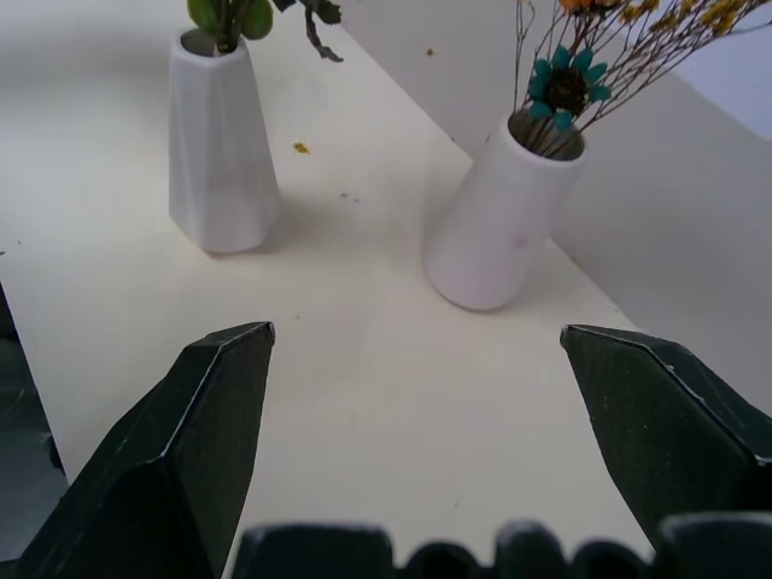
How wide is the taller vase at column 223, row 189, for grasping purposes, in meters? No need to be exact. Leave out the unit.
0.06
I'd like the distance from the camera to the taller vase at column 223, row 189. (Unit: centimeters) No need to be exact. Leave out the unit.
31
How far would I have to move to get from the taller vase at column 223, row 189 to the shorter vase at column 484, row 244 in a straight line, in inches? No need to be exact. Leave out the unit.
7
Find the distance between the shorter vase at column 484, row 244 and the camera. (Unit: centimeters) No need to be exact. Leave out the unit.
32
